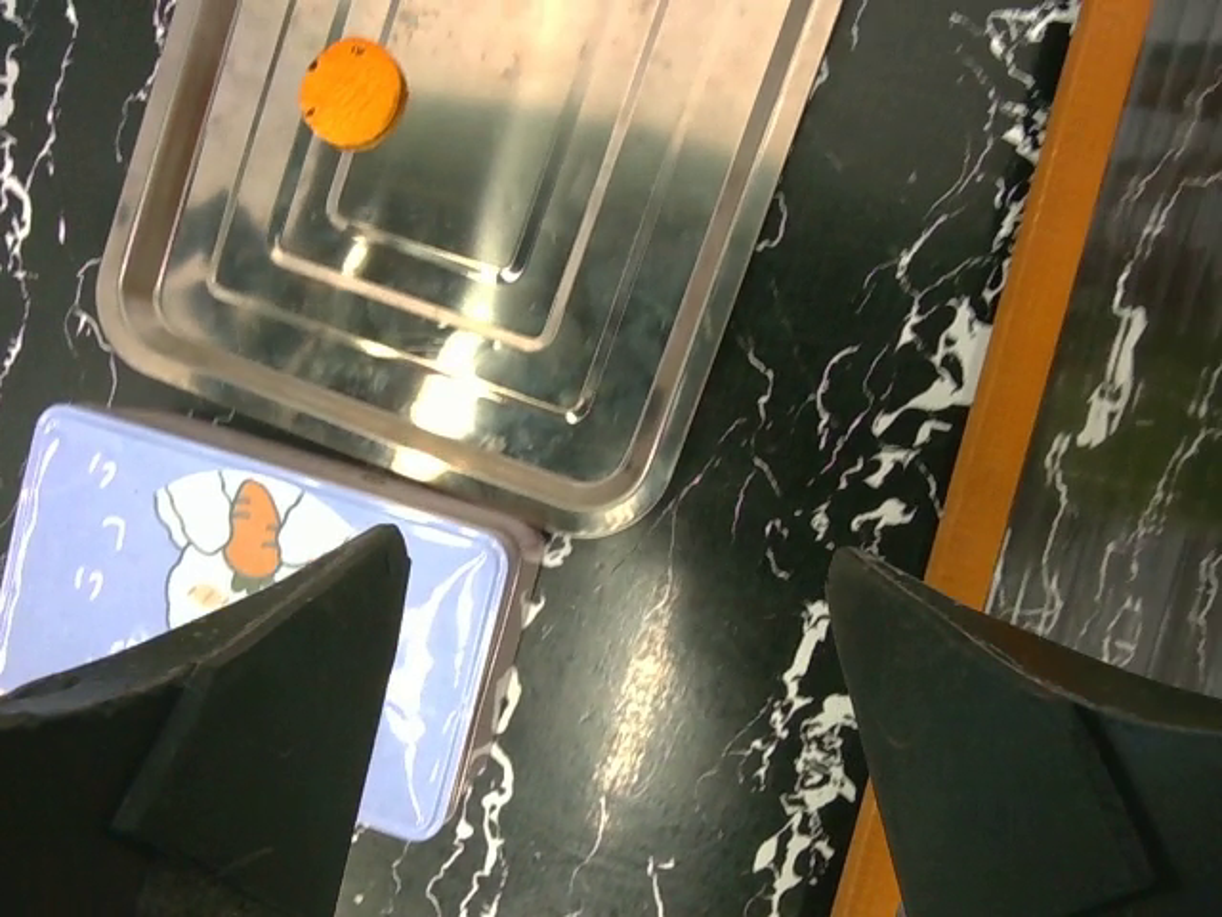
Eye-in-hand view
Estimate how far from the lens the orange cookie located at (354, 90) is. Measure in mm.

300 millimetres.

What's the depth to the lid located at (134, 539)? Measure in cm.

27.5 centimetres.

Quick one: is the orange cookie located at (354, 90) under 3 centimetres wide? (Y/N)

N.

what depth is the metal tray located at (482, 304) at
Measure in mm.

304 millimetres.

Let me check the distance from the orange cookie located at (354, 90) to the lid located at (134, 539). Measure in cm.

19.5 centimetres.

